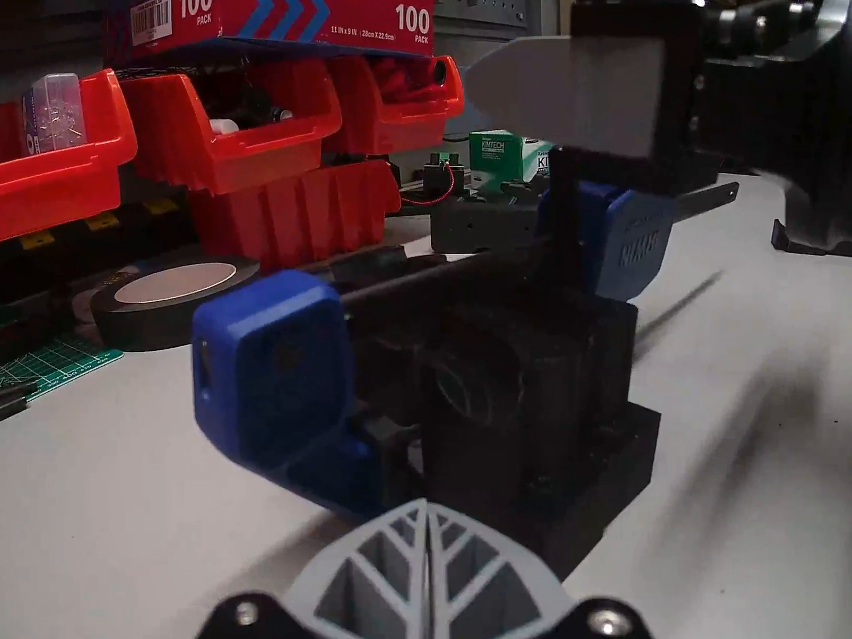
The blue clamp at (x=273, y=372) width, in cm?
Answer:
3.5 cm.
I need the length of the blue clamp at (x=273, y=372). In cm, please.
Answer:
5.0 cm.
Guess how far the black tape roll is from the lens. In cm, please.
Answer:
28.1 cm.
